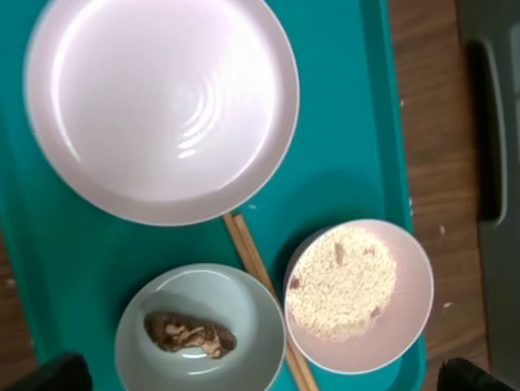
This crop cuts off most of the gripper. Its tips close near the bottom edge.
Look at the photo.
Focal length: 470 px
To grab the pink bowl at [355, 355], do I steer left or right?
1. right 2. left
1. right
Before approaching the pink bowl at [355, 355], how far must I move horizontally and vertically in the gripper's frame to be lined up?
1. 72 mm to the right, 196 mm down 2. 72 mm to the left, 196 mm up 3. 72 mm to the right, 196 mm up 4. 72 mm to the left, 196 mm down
1. 72 mm to the right, 196 mm down
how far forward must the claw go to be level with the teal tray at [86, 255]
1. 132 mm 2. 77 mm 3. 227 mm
3. 227 mm
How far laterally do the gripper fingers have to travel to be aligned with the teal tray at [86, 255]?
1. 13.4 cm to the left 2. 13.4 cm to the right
1. 13.4 cm to the left
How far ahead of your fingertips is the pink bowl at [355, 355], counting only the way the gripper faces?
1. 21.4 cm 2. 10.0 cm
1. 21.4 cm
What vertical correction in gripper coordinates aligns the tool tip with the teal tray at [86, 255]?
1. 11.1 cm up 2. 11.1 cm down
2. 11.1 cm down
